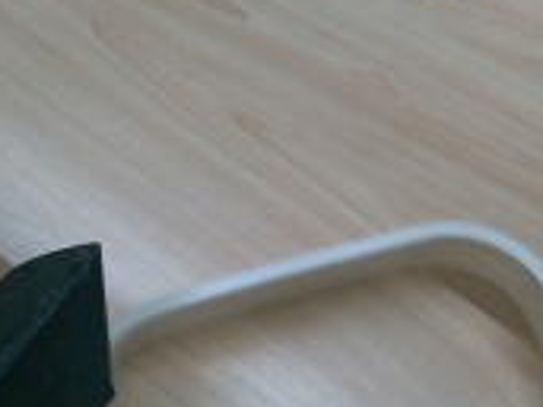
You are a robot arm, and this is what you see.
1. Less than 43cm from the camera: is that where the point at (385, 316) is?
Yes
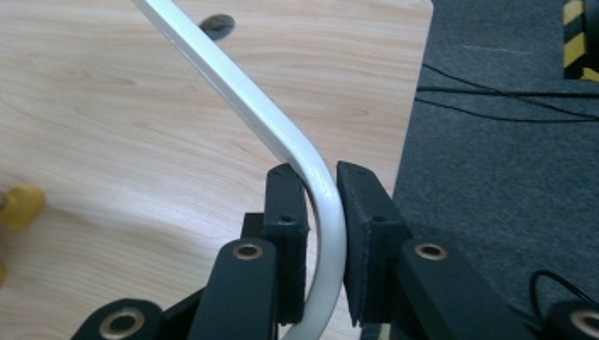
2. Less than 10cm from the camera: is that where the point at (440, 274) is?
Yes
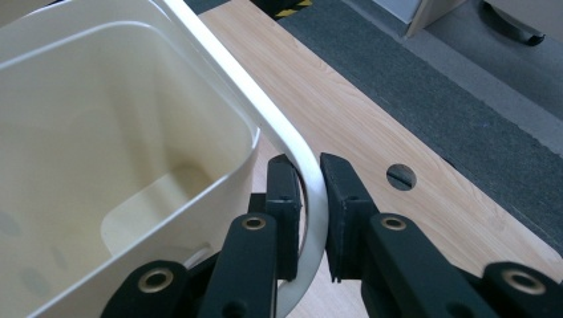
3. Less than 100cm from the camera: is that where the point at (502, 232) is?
Yes
